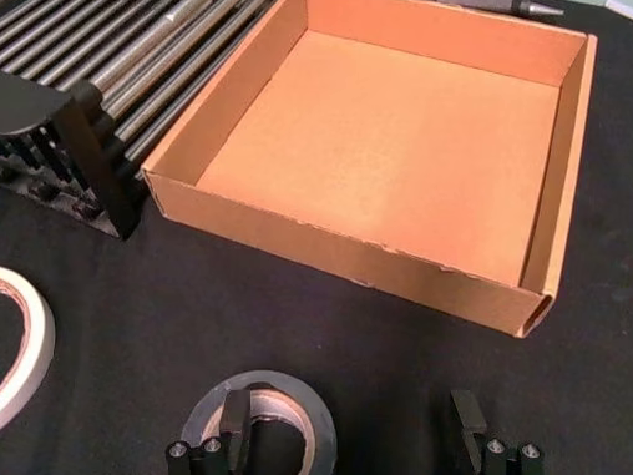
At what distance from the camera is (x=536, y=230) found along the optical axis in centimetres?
25.9

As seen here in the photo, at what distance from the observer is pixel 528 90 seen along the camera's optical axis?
0.333 meters

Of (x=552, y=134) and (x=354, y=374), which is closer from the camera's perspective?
(x=354, y=374)

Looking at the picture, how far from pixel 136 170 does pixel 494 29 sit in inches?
9.53

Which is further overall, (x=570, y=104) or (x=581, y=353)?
(x=570, y=104)

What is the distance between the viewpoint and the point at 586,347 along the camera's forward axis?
0.731 feet

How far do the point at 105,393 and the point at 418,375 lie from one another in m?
0.141

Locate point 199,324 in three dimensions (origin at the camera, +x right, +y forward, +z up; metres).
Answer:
(-0.056, 0.239, -0.043)

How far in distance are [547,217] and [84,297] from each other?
0.238m

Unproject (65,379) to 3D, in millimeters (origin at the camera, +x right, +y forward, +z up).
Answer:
(-115, 225, -65)

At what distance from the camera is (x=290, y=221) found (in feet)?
0.748

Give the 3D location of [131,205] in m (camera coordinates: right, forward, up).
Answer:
(-0.100, 0.270, 0.017)

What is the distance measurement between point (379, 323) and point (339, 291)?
0.086 ft

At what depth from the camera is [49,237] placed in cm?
27.5

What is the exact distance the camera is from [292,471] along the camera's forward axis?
197 millimetres

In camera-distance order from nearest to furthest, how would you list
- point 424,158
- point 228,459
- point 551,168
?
point 228,459 → point 551,168 → point 424,158

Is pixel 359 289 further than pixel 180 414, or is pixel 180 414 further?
pixel 359 289

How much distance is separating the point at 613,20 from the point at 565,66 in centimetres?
10.4

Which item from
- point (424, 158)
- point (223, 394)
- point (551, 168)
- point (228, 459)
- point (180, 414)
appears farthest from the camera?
point (424, 158)

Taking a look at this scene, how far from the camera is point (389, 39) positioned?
35.9 centimetres

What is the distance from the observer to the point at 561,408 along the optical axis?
206mm

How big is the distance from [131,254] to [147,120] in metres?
0.072

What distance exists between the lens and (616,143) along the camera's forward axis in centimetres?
30.0
